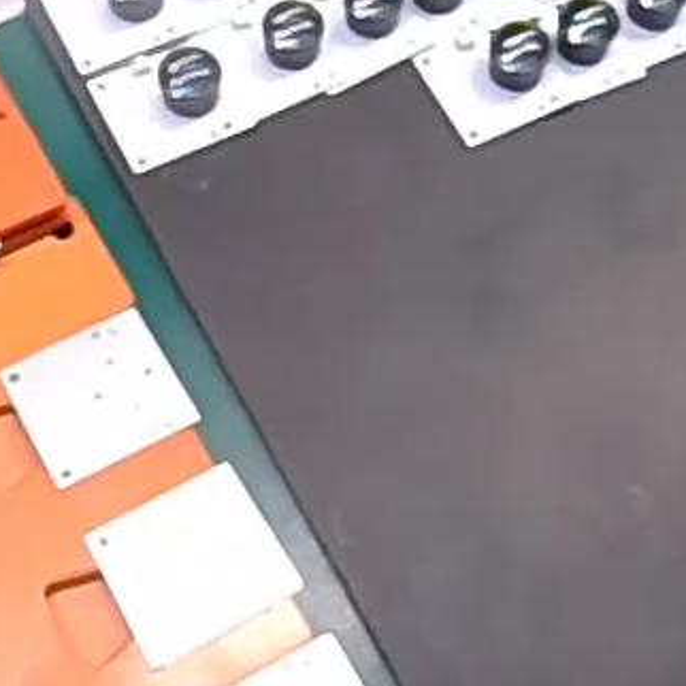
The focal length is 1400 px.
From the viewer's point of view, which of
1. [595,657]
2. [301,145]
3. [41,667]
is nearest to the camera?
[41,667]

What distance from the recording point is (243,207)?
1.612 ft

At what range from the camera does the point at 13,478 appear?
0.413m

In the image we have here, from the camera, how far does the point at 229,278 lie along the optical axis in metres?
0.478

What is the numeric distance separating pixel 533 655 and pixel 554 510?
0.047 m

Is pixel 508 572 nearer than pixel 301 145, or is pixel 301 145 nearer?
pixel 508 572

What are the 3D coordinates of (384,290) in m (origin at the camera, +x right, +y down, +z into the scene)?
(0.014, -0.018, 0.481)

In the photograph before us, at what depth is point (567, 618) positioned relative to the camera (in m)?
0.436

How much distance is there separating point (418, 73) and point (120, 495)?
20.3 cm

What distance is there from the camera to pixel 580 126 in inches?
20.21

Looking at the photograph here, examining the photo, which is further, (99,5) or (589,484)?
(99,5)

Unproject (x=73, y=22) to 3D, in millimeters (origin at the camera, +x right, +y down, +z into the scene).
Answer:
(-100, -119, 521)

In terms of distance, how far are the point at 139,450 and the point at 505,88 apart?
20.0cm

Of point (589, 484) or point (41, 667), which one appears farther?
point (589, 484)

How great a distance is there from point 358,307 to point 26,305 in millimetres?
112

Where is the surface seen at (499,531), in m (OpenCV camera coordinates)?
(0.049, 0.060, 0.446)

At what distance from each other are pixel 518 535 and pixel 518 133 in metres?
0.152

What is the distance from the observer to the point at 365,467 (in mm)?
452

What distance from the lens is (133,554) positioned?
40.3 centimetres

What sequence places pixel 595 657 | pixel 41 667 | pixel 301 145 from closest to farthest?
pixel 41 667, pixel 595 657, pixel 301 145

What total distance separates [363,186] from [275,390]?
86mm

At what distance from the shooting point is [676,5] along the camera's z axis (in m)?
0.534

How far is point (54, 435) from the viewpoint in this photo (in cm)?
41.9
